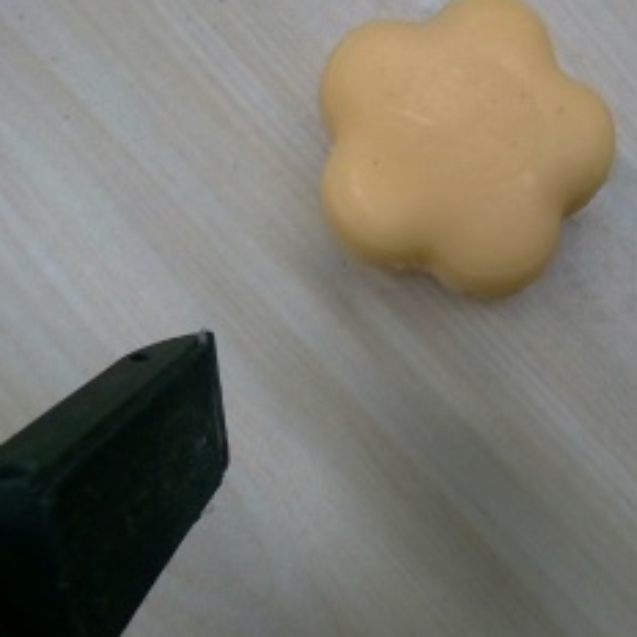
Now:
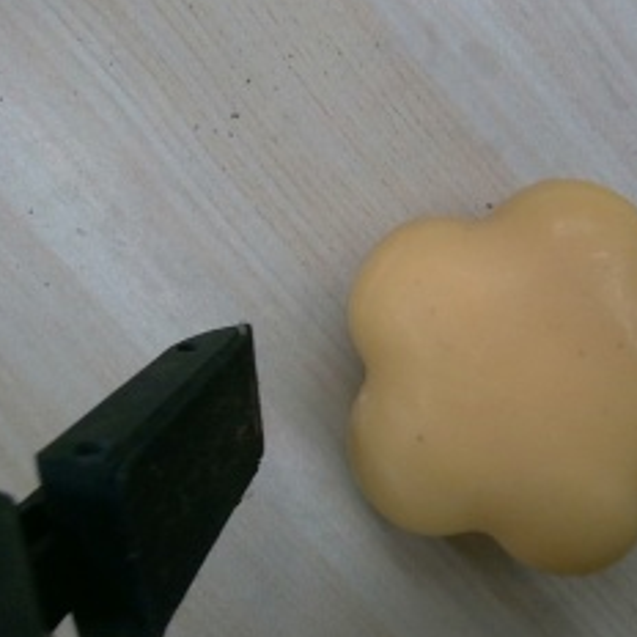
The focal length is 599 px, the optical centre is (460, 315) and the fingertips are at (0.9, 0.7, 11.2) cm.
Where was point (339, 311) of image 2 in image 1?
[309, 137]
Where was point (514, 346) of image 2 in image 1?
[444, 95]
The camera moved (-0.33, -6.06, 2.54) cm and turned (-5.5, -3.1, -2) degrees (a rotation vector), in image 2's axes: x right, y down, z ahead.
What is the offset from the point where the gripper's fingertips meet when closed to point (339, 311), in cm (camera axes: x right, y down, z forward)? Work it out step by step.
In image 1: (309, 137)
Lens distortion: small
With the camera's turn undone = (309, 137) rotated by (5.5, 3.1, 2) degrees = (346, 70)
Parallax in y = 70 - 311 = -241 px
Pixels from centre = 70 - 315 = -245 px
Depth = (focal length · move down - pixels from centre · move ahead) / parallax = (599 · (-6.06) - (-245) · 2.54) / (-241) = (-3629.94 - (-622.3)) / (-241) = -3007.64 / (-241) = 12.5 cm
Right of the camera = (x - centre x) · depth / focal length = (339 - 460) · 12.5 / 599 = -2.5 cm
Down from the camera = (y - centre y) · depth / focal length = (311 - 315) · 12.5 / 599 = -0.1 cm
Offset = (right, down, depth) - fingertips = (-2.5, -0.1, 12.5) - (0.9, 0.7, 11.2) = (-3.4, -0.8, 1.3) cm
Is that point where the fingertips would close? maybe
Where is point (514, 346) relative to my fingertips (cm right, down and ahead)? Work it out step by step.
In image 1: (444, 95)
Lens distortion: small
With the camera's turn undone = (444, 95) rotated by (5.5, 3.1, 2) degrees = (485, 27)
Parallax in y = 27 - 346 = -319 px
Pixels from centre = 27 - 315 = -288 px
Depth = (focal length · move down - pixels from centre · move ahead) / parallax = (599 · (-6.06) - (-288) · 2.54) / (-319) = (-3629.94 - (-731.52)) / (-319) = -2898.42 / (-319) = 9.1 cm
Right of the camera = (x - centre x) · depth / focal length = (514 - 460) · 9.1 / 599 = 0.8 cm
Down from the camera = (y - centre y) · depth / focal length = (346 - 315) · 9.1 / 599 = 0.5 cm
Offset = (right, down, depth) - fingertips = (0.8, 0.5, 9.1) - (0.9, 0.7, 11.2) = (-0.1, -0.2, -2.1) cm
Is that point where the fingertips would close? yes
